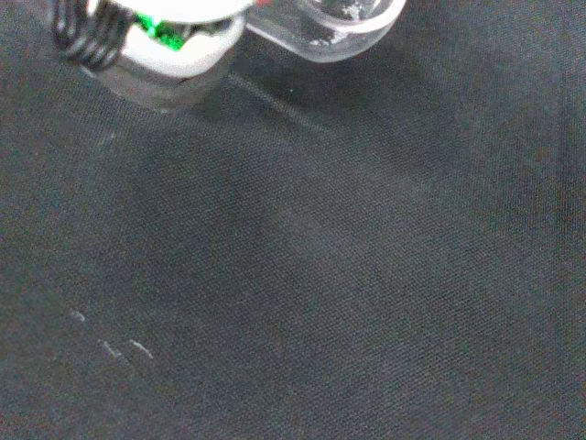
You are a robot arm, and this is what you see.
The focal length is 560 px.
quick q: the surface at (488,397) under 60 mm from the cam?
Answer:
No
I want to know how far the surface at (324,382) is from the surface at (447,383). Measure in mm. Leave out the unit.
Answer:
29
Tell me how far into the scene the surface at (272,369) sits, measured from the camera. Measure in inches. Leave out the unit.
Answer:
4.9
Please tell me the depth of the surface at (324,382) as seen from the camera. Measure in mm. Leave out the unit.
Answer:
126
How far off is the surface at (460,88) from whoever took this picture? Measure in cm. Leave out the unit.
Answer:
16.0
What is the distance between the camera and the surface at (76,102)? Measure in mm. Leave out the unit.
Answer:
138
